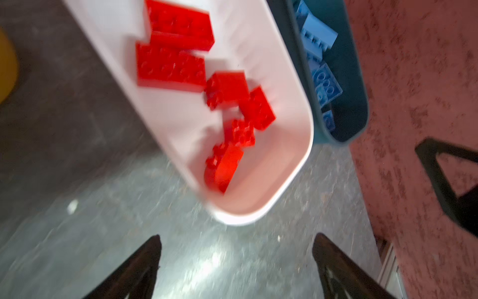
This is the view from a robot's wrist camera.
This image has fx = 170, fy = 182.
The white container is at a depth of eighteen centimetres.
The width across the red oblong lego at 221,163 works out to three centimetres.
A straight line from the white container at 183,125 to the red oblong lego at 221,163 would be six centimetres long.
